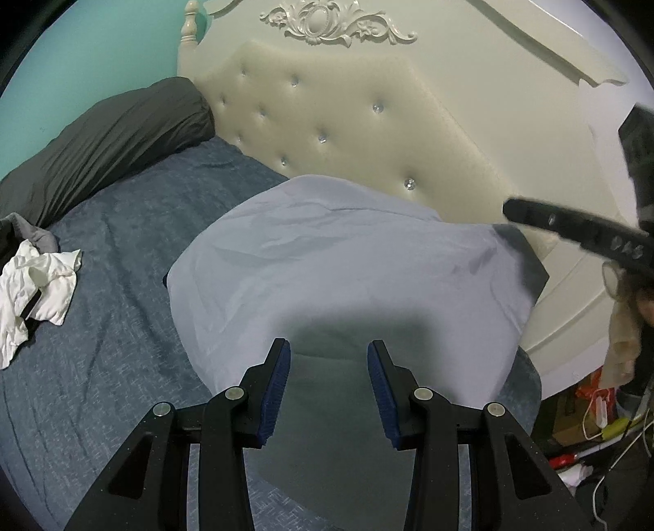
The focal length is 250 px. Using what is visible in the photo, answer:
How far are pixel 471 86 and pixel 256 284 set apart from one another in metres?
0.36

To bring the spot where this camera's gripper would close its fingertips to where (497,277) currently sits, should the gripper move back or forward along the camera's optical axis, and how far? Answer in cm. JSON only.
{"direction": "forward", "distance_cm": 2.6}

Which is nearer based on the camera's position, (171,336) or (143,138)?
(171,336)

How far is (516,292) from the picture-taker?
0.15 metres

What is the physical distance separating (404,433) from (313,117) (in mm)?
480

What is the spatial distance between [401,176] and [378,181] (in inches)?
1.77

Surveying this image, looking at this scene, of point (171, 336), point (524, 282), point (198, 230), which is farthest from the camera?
point (198, 230)

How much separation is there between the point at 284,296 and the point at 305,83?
41.4 cm

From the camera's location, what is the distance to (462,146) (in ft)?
0.90

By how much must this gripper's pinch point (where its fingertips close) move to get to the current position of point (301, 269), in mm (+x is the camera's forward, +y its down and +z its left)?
(61, -39, 20)

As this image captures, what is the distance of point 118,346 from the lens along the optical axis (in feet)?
0.88

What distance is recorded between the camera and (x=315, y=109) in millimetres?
385

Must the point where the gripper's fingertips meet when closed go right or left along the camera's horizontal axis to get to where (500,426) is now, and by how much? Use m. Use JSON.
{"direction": "right", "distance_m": 0.048}

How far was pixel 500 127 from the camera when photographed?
0.752 ft

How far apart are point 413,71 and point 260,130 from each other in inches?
14.79

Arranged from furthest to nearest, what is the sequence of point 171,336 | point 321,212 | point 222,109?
point 222,109 → point 171,336 → point 321,212

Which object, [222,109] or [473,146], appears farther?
[222,109]

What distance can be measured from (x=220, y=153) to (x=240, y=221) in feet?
1.57

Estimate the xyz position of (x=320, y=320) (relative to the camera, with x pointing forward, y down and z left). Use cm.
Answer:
(16.4, 3.0, 0.5)

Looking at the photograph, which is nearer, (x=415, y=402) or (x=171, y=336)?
(x=415, y=402)

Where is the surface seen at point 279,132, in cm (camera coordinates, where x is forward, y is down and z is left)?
(46.9, -30.7, 10.3)

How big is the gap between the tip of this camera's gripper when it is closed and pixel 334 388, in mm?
31

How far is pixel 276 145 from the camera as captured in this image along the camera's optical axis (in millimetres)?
496

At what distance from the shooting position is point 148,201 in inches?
18.08

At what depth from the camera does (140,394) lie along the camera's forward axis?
9.46 inches

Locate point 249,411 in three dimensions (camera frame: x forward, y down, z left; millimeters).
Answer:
(64, 41, 24)

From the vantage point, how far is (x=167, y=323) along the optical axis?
31.5cm
